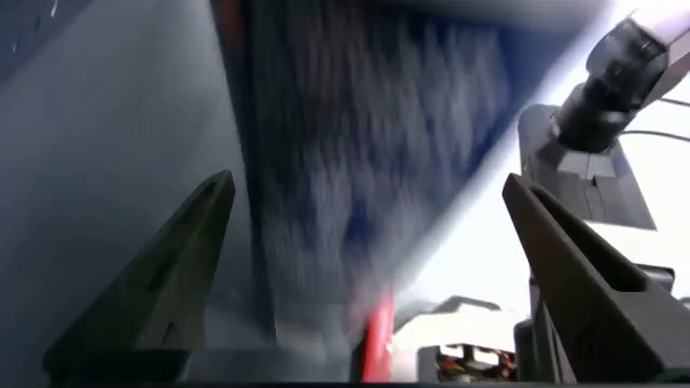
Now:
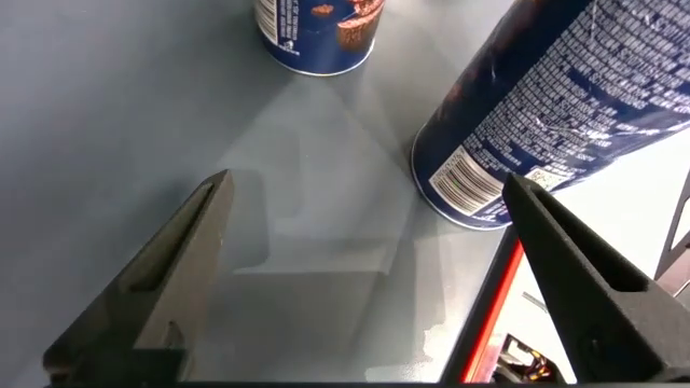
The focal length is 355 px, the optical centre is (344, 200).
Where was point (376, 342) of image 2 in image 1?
out of view
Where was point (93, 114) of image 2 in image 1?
out of view
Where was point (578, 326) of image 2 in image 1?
on the gripper
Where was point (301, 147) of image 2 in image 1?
hidden
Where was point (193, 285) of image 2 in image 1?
on the gripper
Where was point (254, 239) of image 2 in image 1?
out of view
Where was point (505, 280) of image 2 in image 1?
[367, 365]
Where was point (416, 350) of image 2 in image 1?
out of view
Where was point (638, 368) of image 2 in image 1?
on the gripper
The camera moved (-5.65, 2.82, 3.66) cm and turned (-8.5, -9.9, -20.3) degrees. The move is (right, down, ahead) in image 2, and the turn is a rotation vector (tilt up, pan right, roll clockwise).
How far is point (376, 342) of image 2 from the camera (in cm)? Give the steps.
Same point in image 1: out of view, so can't triangulate
Estimated depth: about 15.1 cm
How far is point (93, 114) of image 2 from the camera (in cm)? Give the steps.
Same point in image 1: out of view, so can't triangulate
Estimated depth: about 17.2 cm
